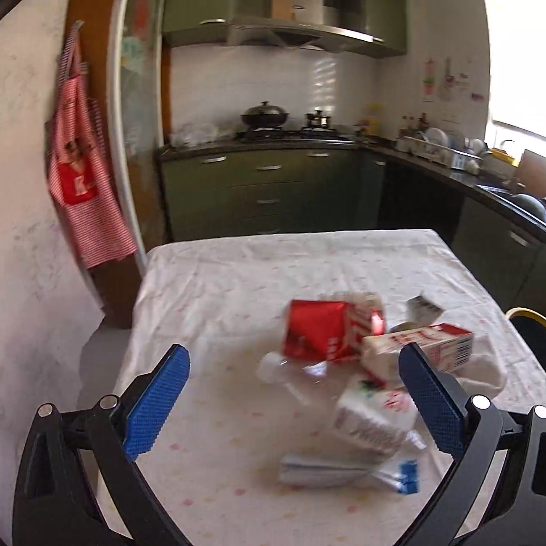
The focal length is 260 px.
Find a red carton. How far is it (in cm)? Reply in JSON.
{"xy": [327, 336], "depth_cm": 25.5}
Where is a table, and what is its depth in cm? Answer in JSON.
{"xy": [218, 286], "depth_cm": 39.7}
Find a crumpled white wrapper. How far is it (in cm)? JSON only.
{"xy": [335, 472], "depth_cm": 16.0}
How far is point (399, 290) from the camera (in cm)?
39.6
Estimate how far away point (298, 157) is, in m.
1.462
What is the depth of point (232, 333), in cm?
31.9
